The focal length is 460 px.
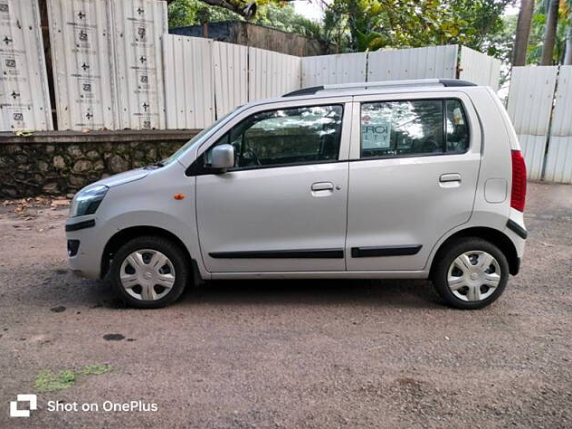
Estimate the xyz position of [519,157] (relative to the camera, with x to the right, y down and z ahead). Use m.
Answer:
(1.94, -0.48, 3.82)

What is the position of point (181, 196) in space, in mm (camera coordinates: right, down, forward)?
(-885, -149, 3895)

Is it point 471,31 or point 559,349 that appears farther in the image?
point 471,31

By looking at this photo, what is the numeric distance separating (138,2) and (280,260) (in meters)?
6.42

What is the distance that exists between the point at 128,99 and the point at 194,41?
5.67 ft

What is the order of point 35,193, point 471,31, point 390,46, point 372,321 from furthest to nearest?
point 390,46, point 471,31, point 35,193, point 372,321

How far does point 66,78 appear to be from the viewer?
25.4 feet

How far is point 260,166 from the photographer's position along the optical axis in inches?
156

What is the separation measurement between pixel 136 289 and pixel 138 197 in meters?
0.82

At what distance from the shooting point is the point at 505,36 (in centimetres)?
3123

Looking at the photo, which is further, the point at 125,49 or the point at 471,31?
the point at 471,31

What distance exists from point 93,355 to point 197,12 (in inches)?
683

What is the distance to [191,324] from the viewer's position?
150 inches

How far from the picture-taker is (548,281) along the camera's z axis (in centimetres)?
485

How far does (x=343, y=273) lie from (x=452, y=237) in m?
0.99

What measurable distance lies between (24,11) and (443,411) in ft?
26.5

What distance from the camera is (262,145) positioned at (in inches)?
158

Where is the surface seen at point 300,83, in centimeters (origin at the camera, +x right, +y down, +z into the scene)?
(34, -320, 1127)

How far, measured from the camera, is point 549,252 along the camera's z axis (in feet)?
19.1

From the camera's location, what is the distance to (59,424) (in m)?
2.58

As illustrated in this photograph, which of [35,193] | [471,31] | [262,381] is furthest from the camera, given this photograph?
[471,31]

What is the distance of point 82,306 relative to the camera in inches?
165

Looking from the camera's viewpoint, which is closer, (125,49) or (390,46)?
(125,49)
